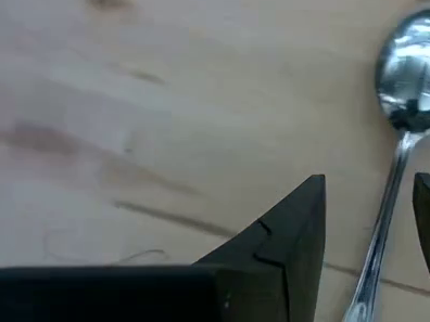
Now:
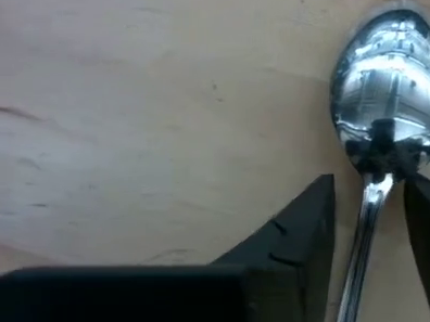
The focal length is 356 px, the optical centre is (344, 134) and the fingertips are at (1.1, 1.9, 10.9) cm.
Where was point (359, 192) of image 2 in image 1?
[395, 141]
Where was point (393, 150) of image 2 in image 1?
[420, 115]
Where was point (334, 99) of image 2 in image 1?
[378, 77]
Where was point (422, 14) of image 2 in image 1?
out of view
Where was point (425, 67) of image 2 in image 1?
out of view
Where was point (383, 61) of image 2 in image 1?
[417, 49]
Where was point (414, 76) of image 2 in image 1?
out of view
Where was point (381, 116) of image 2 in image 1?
[412, 91]
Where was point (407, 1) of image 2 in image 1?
out of view
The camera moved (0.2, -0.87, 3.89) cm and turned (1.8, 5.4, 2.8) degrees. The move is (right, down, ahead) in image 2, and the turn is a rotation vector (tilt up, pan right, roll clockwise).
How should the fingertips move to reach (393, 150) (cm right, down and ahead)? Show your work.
Same point in image 1: (420, 115)
Lens distortion: small
Corrected for the turn = (420, 115) rotated by (-1.8, -5.4, -2.8) degrees = (385, 124)
Parallax in y = 124 - 150 = -26 px
Pixels from centre = 124 - 134 = -10 px
Depth = (focal length * move down - pixels from centre * move ahead) / parallax = (356 * (-0.87) - (-10) * 3.89) / (-26) = (-309.72 - (-38.9)) / (-26) = -270.82 / (-26) = 10.4 cm
Right of the camera = (x - centre x) * depth / focal length = (393 - 344) * 10.4 / 356 = 1.4 cm
Down from the camera = (y - centre y) * depth / focal length = (150 - 134) * 10.4 / 356 = 0.5 cm
Offset = (right, down, depth) - fingertips = (1.4, 0.5, 10.4) - (1.1, 1.9, 10.9) = (0.3, -1.4, -0.5) cm
Is that point where the fingertips would close? maybe
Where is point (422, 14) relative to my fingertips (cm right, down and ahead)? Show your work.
Same point in image 1: out of view, so can't triangulate
Estimated depth: about 11.0 cm
Right of the camera = (x - centre x) * depth / focal length = (422 - 344) * 11.0 / 356 = 2.4 cm
Down from the camera = (y - centre y) * depth / focal length = (14 - 134) * 11.0 / 356 = -3.7 cm
Offset = (right, down, depth) - fingertips = (2.4, -3.7, 11.0) - (1.1, 1.9, 10.9) = (1.3, -5.6, 0.1) cm
Is that point where the fingertips would close? no
